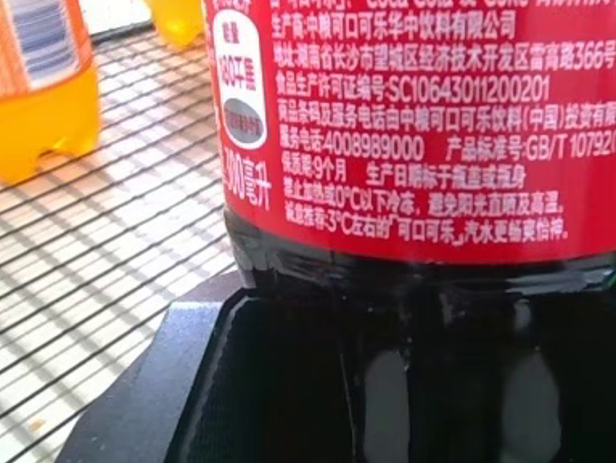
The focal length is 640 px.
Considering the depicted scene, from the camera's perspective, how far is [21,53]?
0.213 meters

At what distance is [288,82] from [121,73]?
0.270 m

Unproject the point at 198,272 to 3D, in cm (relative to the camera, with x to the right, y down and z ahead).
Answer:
(-3.3, 1.2, 19.9)

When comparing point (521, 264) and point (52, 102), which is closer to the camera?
point (521, 264)

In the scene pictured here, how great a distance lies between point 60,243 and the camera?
0.694 feet

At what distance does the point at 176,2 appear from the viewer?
315 mm

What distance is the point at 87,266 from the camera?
0.202m

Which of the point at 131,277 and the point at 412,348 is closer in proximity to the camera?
the point at 412,348

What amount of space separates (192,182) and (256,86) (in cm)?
17.7

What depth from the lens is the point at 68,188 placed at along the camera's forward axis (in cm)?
23.6

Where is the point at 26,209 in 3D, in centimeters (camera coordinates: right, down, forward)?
(-9.4, -0.7, 22.7)

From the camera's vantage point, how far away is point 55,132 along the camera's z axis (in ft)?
0.775

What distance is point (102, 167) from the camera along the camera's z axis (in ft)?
0.810

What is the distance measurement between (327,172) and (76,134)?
0.666ft

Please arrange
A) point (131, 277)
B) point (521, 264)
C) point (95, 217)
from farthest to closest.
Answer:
point (95, 217), point (131, 277), point (521, 264)

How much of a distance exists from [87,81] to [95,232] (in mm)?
59

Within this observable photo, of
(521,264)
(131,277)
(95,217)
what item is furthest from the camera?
(95,217)

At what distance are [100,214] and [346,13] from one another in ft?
0.597

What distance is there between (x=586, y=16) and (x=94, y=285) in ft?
0.558

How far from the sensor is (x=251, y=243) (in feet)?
0.236

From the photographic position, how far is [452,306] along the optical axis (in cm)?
6.1

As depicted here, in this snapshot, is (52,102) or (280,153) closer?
(280,153)

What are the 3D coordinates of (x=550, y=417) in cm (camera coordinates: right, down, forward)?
(2.6, 2.0, 6.6)
